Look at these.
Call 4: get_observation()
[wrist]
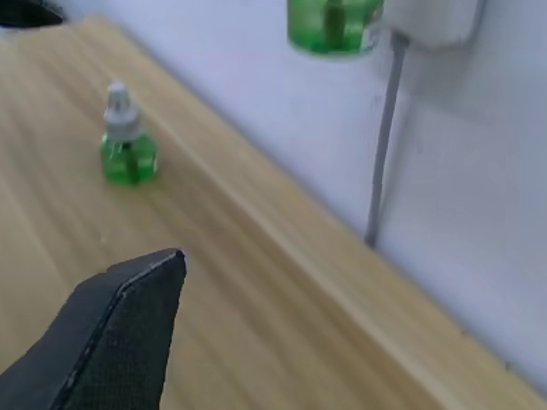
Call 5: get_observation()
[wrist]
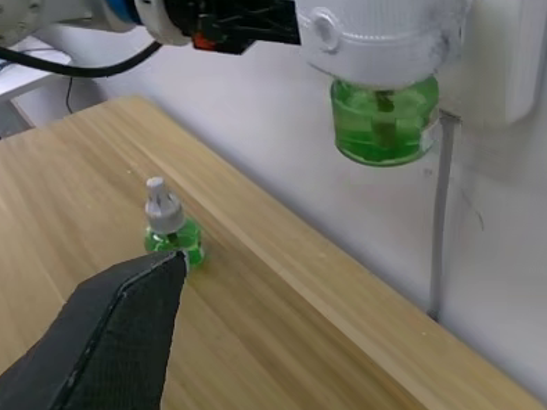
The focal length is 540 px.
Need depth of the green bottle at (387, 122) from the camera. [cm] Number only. 19.6
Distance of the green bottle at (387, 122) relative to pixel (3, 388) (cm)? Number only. 15.8
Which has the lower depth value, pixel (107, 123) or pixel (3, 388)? pixel (3, 388)
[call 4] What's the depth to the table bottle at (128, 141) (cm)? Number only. 42.8
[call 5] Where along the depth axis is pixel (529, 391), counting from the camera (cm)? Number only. 34.6
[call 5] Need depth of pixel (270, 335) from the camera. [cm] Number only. 35.9
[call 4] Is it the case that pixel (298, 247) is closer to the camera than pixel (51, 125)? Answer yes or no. yes
